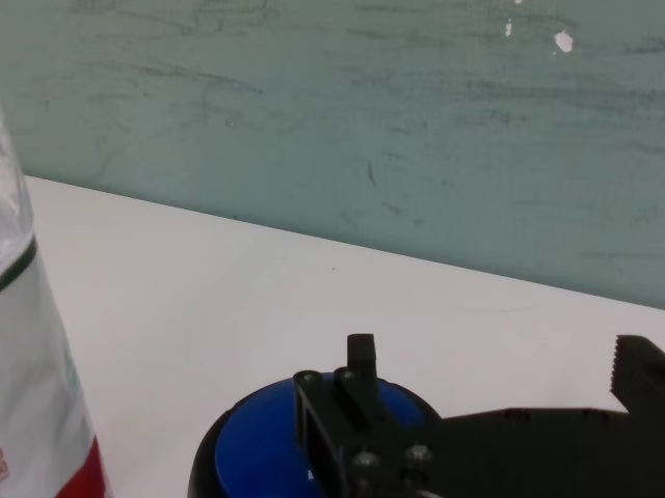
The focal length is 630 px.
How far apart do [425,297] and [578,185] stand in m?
0.094

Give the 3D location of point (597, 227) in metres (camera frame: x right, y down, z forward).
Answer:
(0.126, -0.015, 0.313)

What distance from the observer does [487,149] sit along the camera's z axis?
32.8 centimetres

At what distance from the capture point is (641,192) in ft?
0.967

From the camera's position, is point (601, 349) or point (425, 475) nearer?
point (425, 475)

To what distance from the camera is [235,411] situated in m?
0.202

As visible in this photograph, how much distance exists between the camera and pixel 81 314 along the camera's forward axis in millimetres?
342

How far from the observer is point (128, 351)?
30.6cm

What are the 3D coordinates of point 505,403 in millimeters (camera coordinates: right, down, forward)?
(66, 58, 253)

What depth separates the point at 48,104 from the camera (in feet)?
1.730

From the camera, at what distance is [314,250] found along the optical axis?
396mm

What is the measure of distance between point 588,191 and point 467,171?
6.3cm

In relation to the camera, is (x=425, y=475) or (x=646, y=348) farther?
(x=646, y=348)

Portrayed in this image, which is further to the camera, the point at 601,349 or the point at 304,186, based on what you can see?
the point at 304,186

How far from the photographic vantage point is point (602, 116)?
29.1 cm

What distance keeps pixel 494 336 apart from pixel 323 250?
0.135m

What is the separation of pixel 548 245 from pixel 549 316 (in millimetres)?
43

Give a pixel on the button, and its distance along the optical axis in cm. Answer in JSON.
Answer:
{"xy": [272, 435], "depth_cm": 18.6}
